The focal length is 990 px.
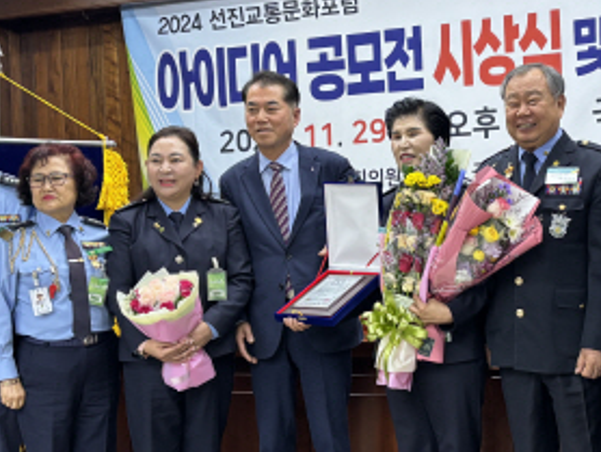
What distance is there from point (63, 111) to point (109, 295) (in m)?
3.24

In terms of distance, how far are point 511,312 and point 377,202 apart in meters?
0.59

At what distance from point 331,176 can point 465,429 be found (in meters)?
0.96

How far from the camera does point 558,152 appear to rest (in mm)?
2757

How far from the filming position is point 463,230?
265 cm

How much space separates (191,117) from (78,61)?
963mm

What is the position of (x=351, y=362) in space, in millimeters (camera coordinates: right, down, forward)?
(178, 470, 3417)

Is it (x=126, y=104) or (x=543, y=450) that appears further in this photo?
(x=126, y=104)

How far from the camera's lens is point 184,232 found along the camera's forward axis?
10.5 feet

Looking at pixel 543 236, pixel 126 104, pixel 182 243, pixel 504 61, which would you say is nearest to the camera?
pixel 543 236

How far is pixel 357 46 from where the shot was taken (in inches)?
205

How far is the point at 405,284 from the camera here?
9.12ft

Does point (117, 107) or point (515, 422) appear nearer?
point (515, 422)

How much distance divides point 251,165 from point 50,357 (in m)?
0.87

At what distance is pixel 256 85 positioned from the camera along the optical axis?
3.26m

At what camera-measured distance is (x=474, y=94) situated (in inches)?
193

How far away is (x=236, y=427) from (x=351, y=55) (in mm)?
2237

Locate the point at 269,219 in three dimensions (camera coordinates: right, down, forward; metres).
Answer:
(-0.10, -0.02, 3.26)

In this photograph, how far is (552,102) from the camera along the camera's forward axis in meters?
2.73

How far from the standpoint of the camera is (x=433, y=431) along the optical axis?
294 cm

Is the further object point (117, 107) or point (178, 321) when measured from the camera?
point (117, 107)

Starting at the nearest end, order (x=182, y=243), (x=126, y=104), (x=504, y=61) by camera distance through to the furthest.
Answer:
1. (x=182, y=243)
2. (x=504, y=61)
3. (x=126, y=104)

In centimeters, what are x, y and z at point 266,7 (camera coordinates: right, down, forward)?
(-17, -118, 546)
